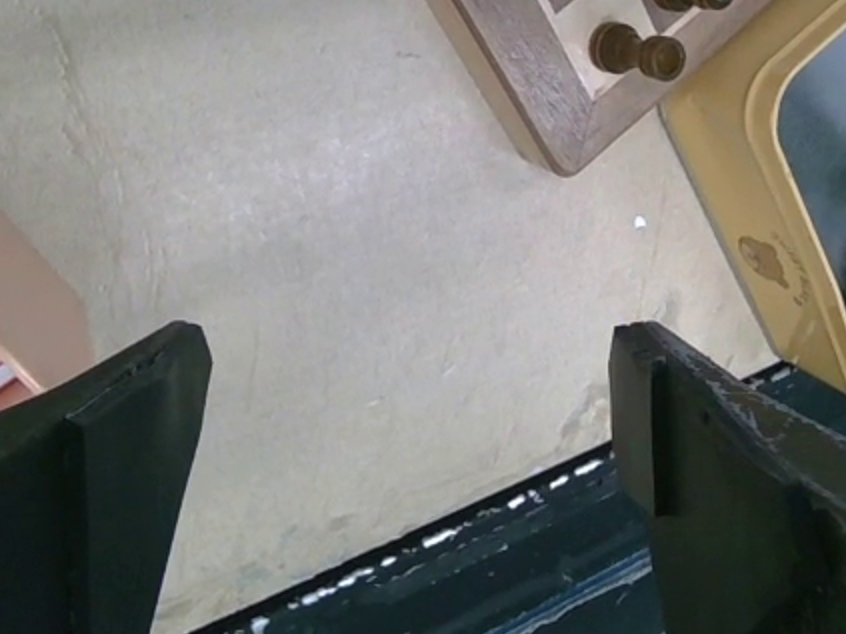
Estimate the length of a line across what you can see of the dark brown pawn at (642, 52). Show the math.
Physical span ≈ 3.2 cm
Edge pixels: (590, 44), (685, 59)
Span in the image = sqrt((685 - 590)^2 + (59 - 44)^2) = 96 px
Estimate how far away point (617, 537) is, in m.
0.386
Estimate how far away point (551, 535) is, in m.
0.367
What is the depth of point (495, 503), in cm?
35.1
